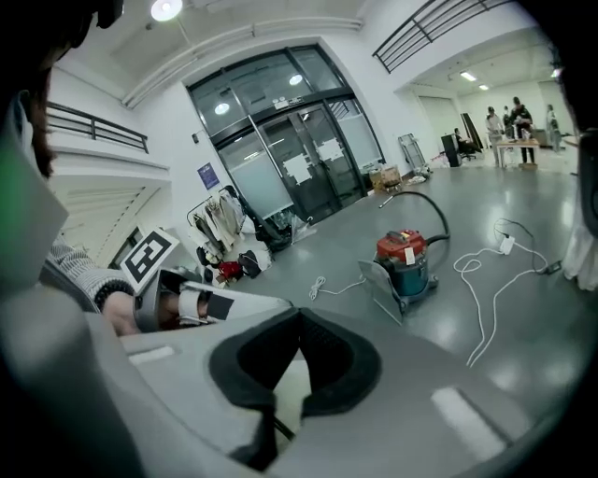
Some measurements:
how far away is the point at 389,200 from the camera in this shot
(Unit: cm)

About 233.2cm.

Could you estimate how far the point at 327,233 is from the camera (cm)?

Approximately 239.1cm.

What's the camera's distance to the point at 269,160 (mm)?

Roughly 2680mm from the viewpoint.

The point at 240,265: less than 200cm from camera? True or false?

False.

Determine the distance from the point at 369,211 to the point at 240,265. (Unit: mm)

Looks like 2517mm.

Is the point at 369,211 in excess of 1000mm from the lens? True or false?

True.

